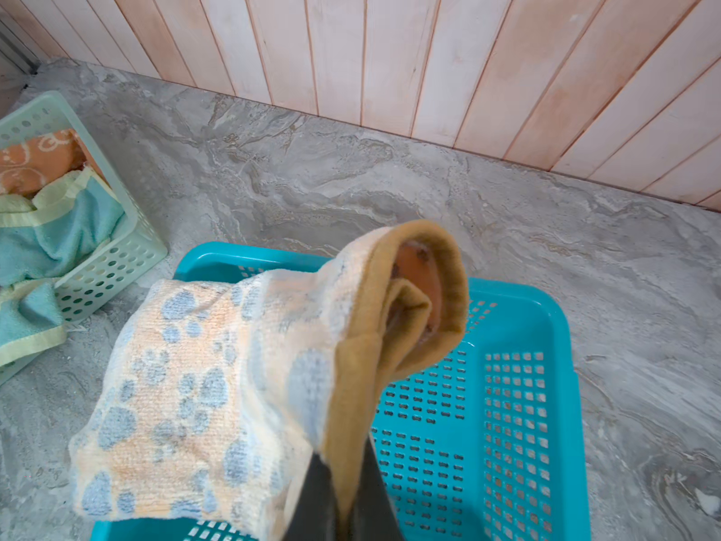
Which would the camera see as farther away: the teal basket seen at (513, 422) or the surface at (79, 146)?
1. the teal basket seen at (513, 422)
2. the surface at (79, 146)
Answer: 2. the surface at (79, 146)
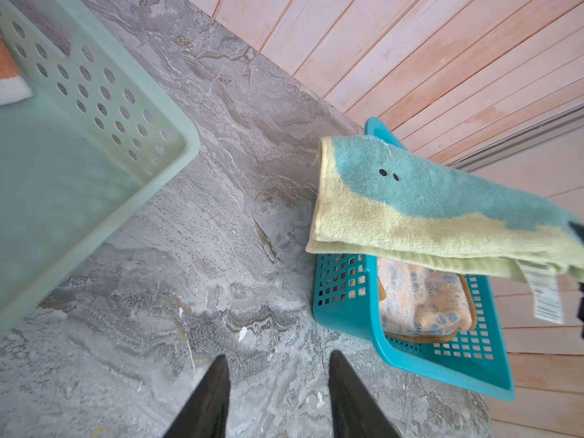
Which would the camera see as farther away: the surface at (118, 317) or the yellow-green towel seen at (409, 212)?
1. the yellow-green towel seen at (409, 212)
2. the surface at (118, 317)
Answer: 1. the yellow-green towel seen at (409, 212)
